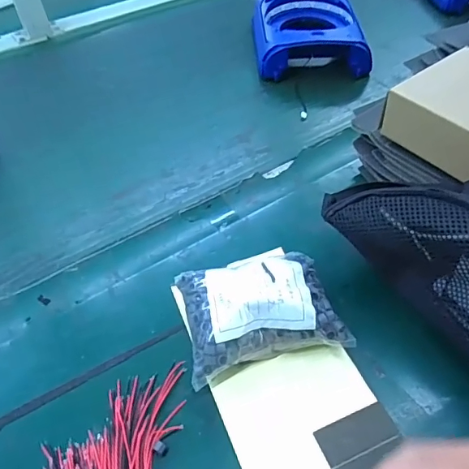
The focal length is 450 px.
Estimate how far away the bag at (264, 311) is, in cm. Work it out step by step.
Opposite edges: (191, 382), (353, 336)
Physical size ≈ 15.1 cm
Size in the image = sqrt((353 - 191)^2 + (382 - 336)^2) = 168 px
Depth = focal length * physical size / size in the image = 450 * 15.1 / 168 = 40.4 cm
